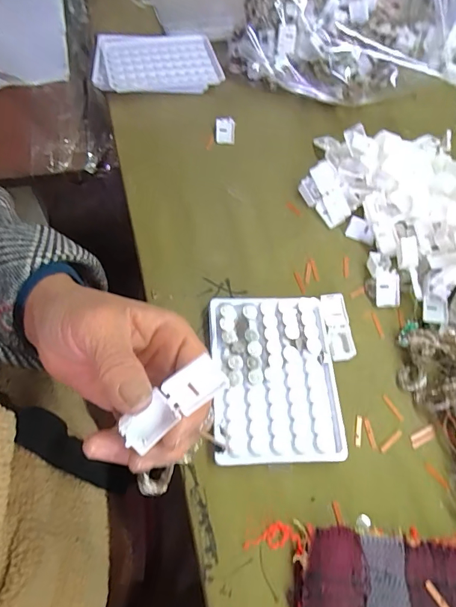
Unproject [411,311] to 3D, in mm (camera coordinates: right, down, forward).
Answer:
(158, 7, 367)

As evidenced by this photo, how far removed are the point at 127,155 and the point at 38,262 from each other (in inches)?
8.27

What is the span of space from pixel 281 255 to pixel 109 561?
1.035 feet

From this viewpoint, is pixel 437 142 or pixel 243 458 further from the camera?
pixel 437 142

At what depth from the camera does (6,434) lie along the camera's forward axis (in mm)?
241

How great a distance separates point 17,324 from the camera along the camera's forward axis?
27.9 centimetres

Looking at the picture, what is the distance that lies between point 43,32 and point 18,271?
1.271ft

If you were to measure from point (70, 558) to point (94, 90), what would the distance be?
19.99 inches

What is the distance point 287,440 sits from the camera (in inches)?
12.14

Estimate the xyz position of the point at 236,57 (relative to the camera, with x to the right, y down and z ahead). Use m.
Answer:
(0.011, -0.298, 0.517)

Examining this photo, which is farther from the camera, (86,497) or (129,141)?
(129,141)

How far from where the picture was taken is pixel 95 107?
0.54 meters

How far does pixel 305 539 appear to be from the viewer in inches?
11.01

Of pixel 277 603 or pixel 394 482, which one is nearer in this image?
pixel 277 603

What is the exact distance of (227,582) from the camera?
0.27 m

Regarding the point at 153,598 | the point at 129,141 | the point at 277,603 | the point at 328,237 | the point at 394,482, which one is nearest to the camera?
the point at 277,603

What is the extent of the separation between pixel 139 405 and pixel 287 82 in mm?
425

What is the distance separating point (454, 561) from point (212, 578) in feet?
0.51

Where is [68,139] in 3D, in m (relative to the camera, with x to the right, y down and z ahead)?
(-0.187, -0.194, 0.503)

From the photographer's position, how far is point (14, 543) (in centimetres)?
28.0

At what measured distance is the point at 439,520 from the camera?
297mm

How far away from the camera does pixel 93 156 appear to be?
1.621ft

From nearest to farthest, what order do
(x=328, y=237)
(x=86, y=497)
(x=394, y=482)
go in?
(x=394, y=482), (x=86, y=497), (x=328, y=237)
